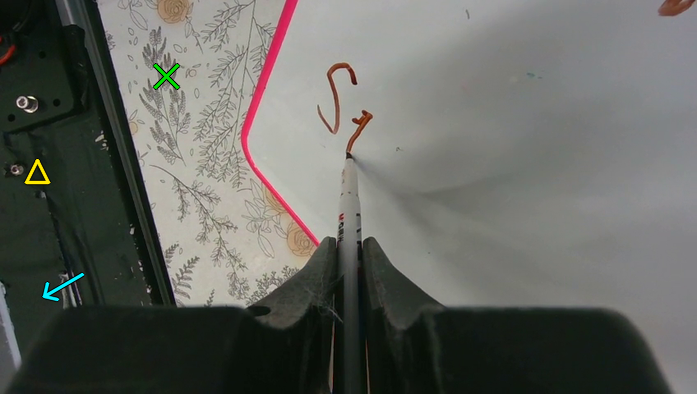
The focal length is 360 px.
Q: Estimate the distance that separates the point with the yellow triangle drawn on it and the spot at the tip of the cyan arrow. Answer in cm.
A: 10.2
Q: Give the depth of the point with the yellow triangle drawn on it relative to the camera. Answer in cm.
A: 28.7
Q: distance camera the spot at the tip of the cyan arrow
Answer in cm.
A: 28.7
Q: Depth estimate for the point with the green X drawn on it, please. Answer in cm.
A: 28.4
